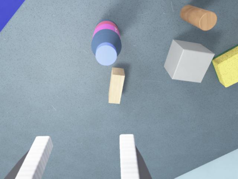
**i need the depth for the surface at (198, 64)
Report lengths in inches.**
13.0

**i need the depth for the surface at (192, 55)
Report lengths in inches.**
12.5

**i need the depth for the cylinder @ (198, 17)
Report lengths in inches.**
10.5

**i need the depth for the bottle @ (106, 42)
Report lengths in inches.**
9.7

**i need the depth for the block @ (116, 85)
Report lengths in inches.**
14.8

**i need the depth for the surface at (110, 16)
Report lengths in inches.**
13.1

